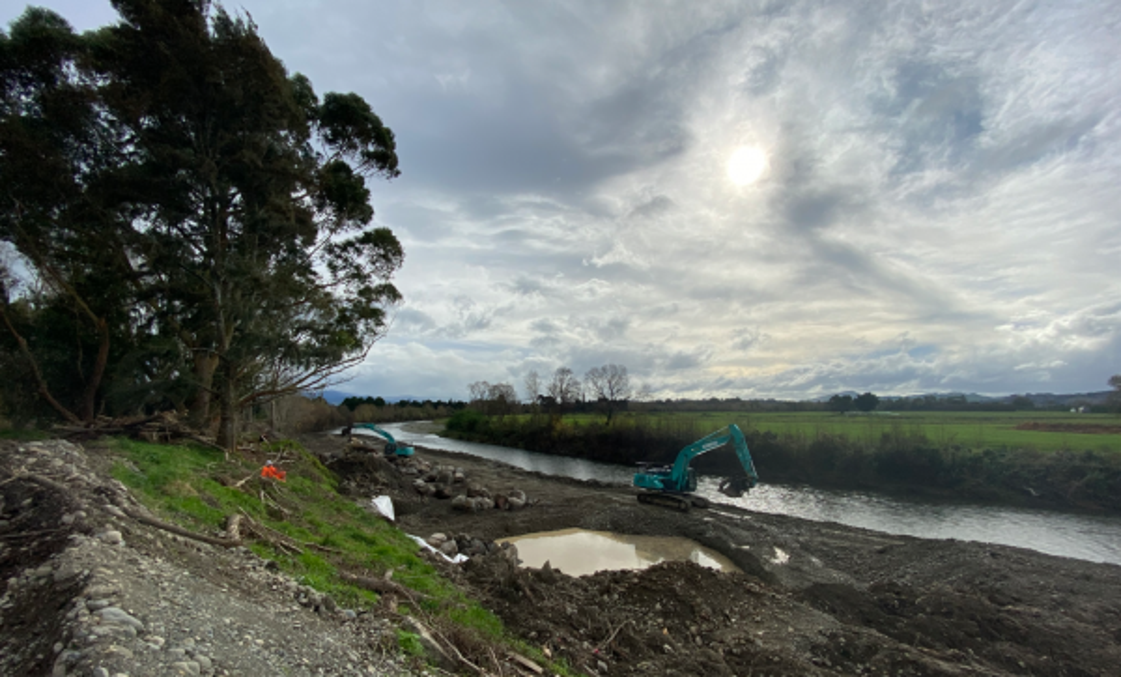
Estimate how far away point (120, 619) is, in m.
3.547
